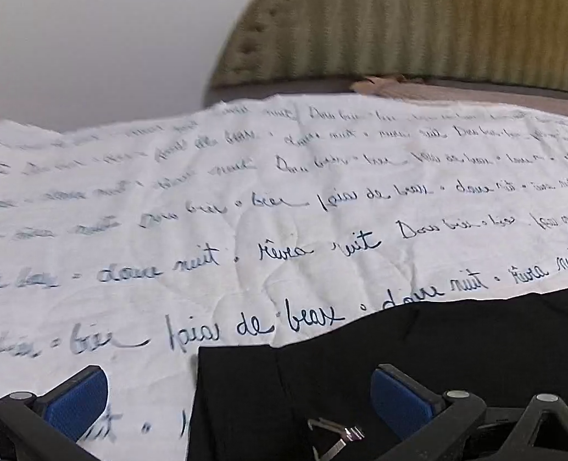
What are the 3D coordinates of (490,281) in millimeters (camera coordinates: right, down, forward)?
(161, 36, 290)

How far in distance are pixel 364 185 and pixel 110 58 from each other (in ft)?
2.30

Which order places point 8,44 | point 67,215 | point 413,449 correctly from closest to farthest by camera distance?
1. point 413,449
2. point 67,215
3. point 8,44

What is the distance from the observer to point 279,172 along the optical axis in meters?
0.41

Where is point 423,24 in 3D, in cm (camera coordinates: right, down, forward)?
(36.2, -52.4, 91.0)

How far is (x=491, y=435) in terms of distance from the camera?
8.3 cm

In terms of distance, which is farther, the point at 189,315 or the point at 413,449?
the point at 189,315

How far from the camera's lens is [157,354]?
0.23m

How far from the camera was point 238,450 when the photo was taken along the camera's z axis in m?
0.17

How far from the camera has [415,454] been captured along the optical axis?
0.07 metres

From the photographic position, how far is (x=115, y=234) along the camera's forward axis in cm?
32.4

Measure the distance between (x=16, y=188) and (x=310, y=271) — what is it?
0.34 metres

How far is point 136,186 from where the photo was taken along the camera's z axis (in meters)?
0.39

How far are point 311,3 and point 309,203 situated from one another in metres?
0.67

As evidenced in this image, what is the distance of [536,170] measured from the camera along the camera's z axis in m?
0.46

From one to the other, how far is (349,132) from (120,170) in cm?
27.2

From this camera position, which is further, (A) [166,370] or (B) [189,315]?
(B) [189,315]

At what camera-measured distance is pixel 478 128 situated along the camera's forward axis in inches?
21.52

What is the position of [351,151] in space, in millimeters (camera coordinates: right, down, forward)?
(76, -89, 454)

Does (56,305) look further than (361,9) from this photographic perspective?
No

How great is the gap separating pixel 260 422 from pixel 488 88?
1.18m

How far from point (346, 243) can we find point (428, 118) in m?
0.34

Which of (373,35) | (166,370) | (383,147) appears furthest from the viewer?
(373,35)
